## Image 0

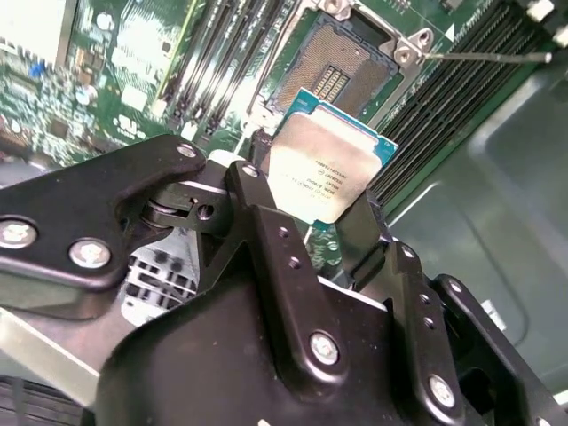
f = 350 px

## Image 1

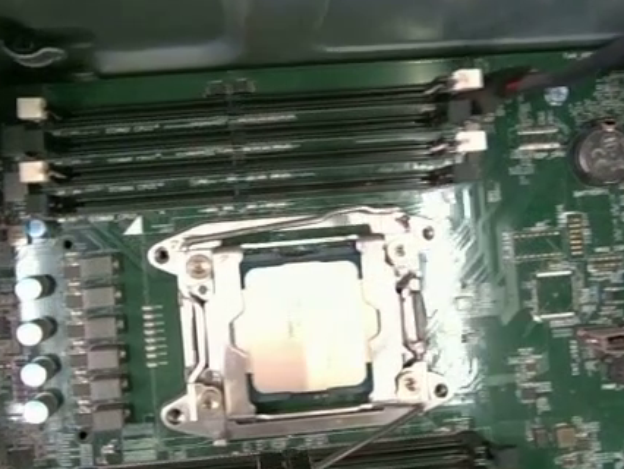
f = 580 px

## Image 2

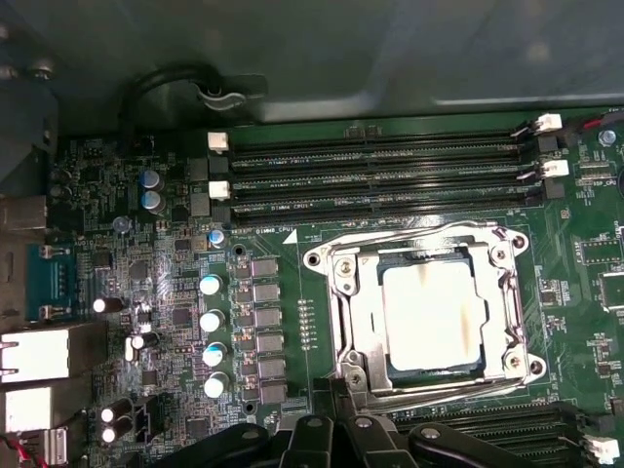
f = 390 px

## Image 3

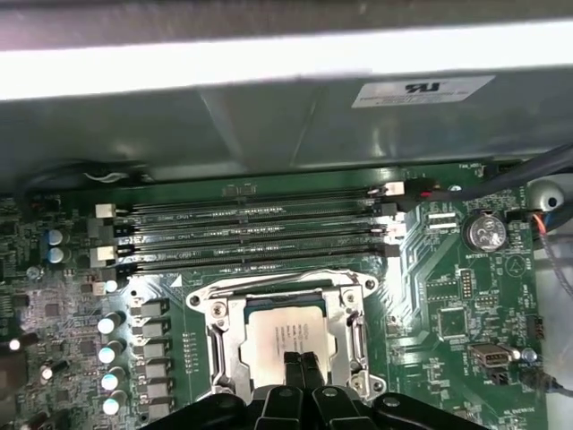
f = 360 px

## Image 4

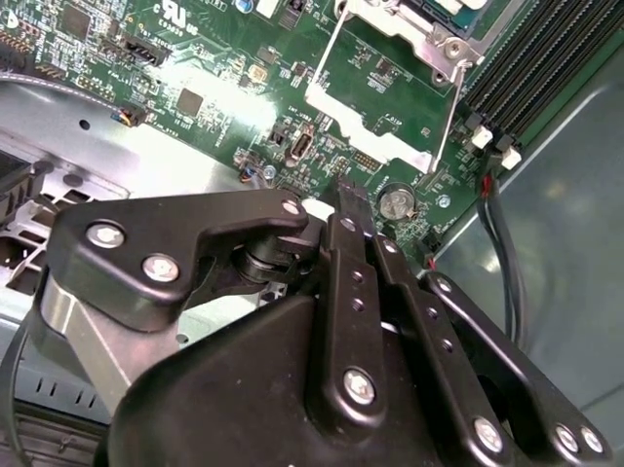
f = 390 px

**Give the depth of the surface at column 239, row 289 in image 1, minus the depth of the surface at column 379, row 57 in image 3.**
6.0 inches

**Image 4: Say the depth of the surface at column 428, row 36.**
Around 6.8 inches

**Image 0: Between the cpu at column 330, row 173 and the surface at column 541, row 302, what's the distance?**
Around 3.9 inches

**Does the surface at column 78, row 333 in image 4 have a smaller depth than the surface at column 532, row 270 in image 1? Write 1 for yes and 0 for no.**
1

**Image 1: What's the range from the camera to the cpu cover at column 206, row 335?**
Around 7.7 inches

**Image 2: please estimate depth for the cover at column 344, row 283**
Around 6.5 inches

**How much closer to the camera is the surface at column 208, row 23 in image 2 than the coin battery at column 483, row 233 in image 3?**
3.0 inches

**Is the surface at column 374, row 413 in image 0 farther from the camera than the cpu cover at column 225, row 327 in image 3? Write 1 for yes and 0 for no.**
0

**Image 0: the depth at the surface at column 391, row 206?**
Around 9.7 inches

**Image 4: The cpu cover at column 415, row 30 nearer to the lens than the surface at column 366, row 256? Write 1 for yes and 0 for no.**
0

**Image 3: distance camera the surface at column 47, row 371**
Around 6.8 inches

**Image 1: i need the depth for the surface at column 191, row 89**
Around 7.9 inches

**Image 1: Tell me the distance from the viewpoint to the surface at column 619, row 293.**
Around 8.7 inches

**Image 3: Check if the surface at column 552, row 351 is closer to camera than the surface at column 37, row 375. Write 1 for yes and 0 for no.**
0

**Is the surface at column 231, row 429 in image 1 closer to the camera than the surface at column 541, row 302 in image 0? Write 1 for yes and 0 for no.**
0

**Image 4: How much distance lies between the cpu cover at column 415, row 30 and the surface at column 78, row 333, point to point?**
Around 6.9 inches

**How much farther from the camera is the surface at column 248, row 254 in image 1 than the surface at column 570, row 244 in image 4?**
1.5 inches

